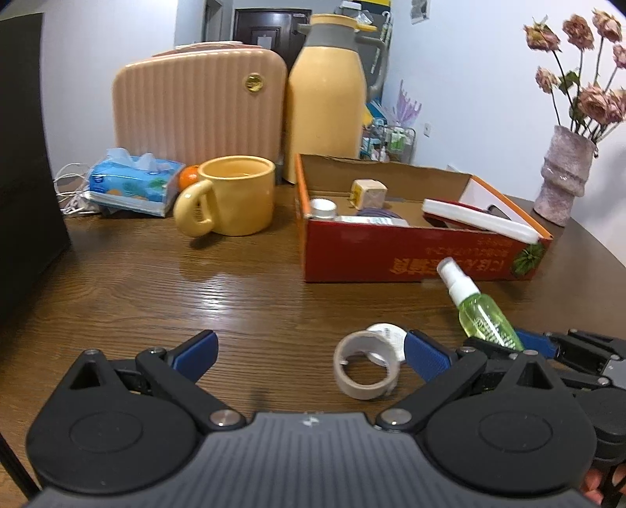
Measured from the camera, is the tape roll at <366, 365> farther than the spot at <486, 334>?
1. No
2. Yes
2
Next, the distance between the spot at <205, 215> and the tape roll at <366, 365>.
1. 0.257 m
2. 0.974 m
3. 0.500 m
1
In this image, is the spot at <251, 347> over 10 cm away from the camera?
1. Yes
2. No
1
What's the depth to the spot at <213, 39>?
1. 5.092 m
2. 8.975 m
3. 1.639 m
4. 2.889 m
4
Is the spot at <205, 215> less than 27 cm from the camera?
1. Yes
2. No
2
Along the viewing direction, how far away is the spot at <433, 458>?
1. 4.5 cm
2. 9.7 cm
1
